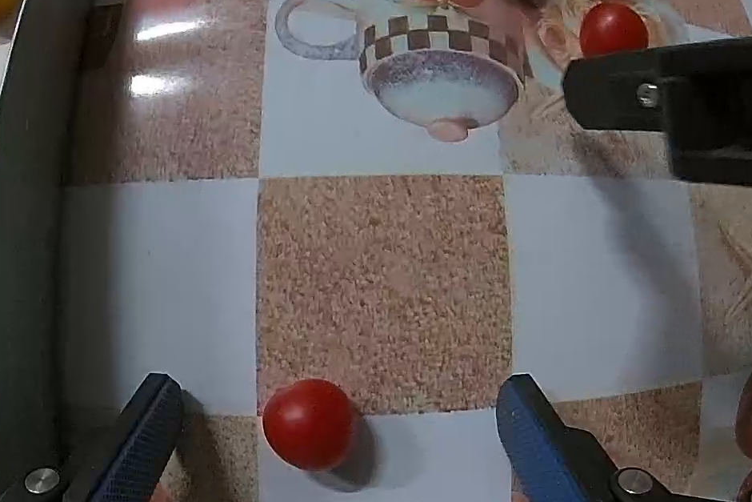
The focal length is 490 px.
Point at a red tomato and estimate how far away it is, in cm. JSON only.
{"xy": [309, 419], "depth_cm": 10.4}
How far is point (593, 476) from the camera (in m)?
0.073
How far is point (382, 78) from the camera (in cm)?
13.4
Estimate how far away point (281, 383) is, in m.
0.120
